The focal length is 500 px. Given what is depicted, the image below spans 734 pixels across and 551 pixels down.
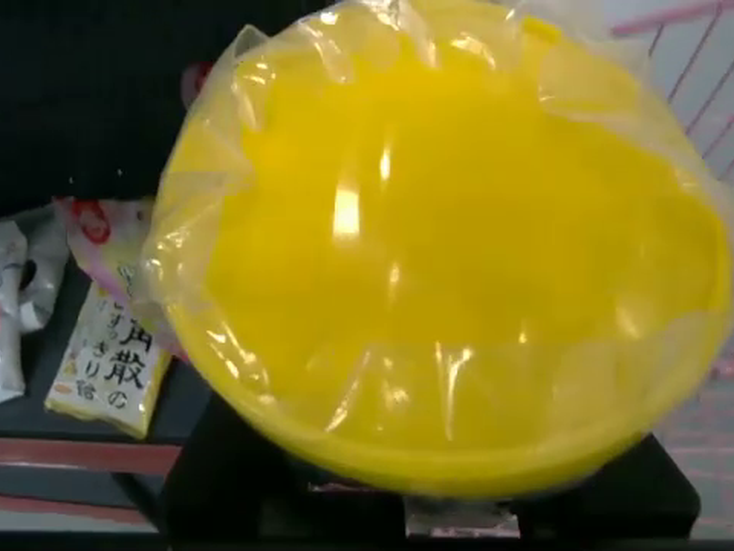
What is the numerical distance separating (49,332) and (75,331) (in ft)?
0.247

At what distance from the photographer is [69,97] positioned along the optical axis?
0.480 meters

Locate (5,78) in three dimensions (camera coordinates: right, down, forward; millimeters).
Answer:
(-345, -188, 470)

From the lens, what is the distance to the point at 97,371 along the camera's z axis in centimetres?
49.1

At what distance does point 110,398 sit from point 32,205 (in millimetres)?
331

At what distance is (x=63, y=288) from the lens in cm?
59.4

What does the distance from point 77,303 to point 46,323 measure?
3.9 centimetres

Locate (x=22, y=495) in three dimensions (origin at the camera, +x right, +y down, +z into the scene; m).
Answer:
(-0.657, 0.418, 0.938)

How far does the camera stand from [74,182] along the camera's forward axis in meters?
0.596

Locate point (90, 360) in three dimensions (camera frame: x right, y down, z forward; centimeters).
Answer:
(-27.8, 8.6, 49.7)

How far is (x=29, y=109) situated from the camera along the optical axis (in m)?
0.500

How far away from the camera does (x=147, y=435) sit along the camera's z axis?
18.57 inches

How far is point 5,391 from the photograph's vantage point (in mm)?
528

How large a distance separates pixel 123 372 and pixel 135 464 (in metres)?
0.093

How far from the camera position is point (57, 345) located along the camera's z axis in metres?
0.553

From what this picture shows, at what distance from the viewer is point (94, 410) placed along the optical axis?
48.3 centimetres

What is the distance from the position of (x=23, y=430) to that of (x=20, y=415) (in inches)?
0.68

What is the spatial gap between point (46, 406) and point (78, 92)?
0.317 meters
